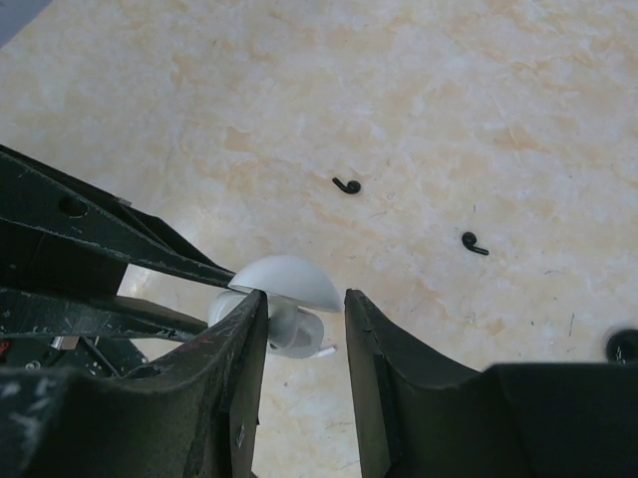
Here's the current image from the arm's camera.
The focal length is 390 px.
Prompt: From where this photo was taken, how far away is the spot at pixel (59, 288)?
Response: 16.7 centimetres

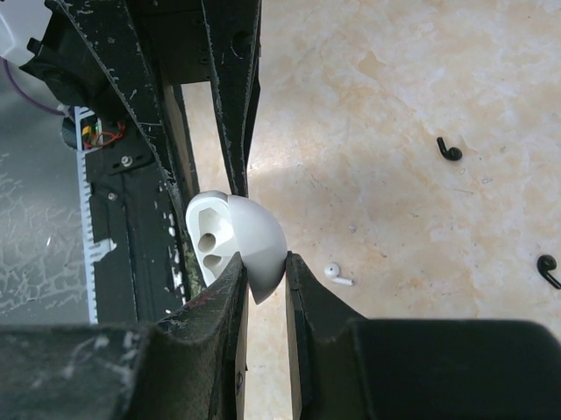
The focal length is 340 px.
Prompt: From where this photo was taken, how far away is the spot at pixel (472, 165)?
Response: 36.0 centimetres

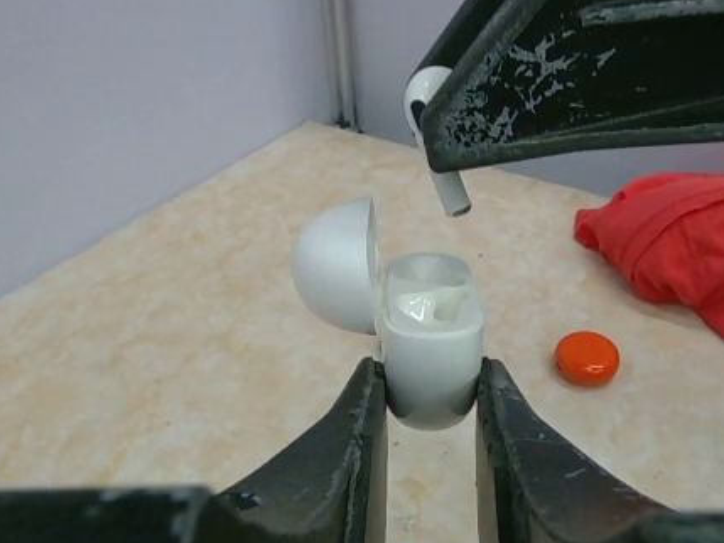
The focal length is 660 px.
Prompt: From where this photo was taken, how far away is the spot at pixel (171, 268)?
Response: 64.5 centimetres

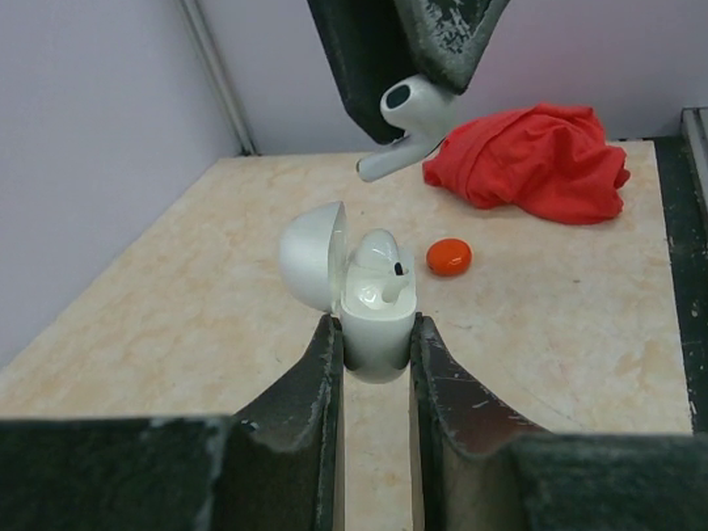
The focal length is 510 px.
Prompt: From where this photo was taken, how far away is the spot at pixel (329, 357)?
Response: 11.2 centimetres

